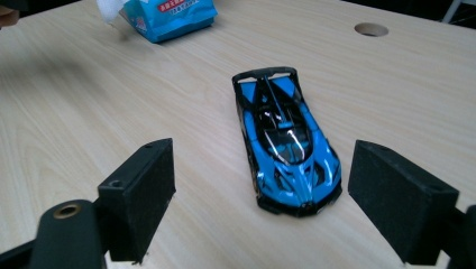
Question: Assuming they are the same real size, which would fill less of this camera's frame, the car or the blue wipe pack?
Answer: The blue wipe pack

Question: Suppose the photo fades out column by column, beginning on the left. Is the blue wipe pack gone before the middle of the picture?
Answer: Yes

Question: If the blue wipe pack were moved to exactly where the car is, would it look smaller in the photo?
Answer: No

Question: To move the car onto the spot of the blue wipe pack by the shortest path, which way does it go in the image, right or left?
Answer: Left

